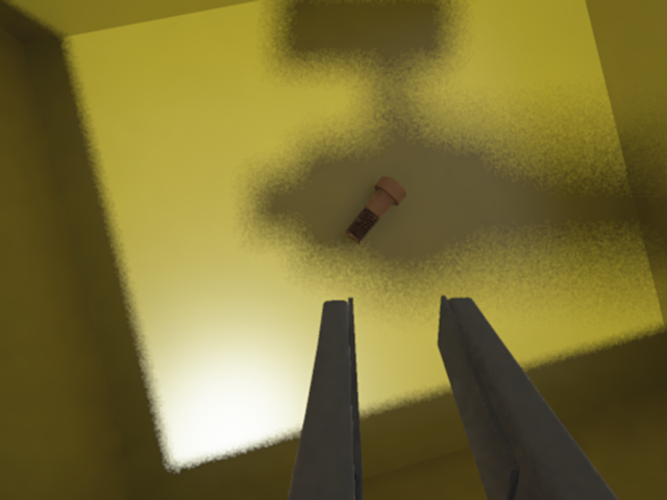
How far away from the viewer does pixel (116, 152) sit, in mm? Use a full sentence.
The depth of pixel (116, 152) is 174 mm.
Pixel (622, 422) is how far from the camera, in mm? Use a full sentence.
The estimated depth of pixel (622, 422) from the camera is 175 mm.
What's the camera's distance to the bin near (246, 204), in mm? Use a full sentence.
From the lens, the bin near (246, 204) is about 178 mm away.
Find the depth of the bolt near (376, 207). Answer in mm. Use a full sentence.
The range from the camera to the bolt near (376, 207) is 173 mm.
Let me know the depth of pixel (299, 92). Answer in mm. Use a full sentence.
Pixel (299, 92) appears at a camera distance of 181 mm.
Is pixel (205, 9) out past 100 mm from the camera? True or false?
true
